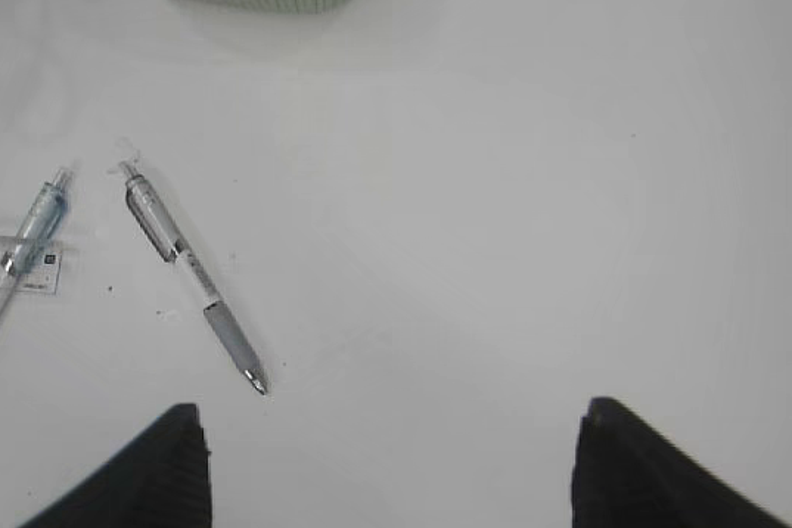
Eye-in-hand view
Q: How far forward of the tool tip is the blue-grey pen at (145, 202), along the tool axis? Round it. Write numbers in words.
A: twenty-eight centimetres
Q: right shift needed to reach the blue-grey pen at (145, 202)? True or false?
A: false
